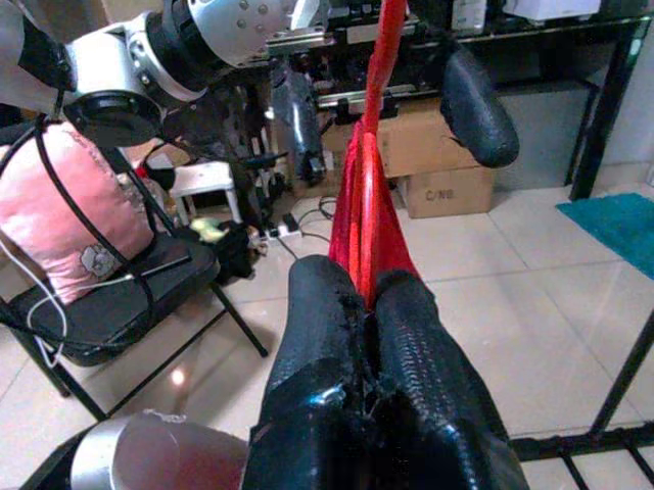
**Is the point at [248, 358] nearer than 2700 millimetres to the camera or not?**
yes

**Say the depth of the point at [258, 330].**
Maybe 129.0 centimetres.

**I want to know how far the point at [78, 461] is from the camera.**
That's 33.5 centimetres.

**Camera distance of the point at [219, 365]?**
Looks like 120.8 centimetres.

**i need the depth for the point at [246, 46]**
The point at [246, 46] sits about 28.1 centimetres away.

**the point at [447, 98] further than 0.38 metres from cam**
no

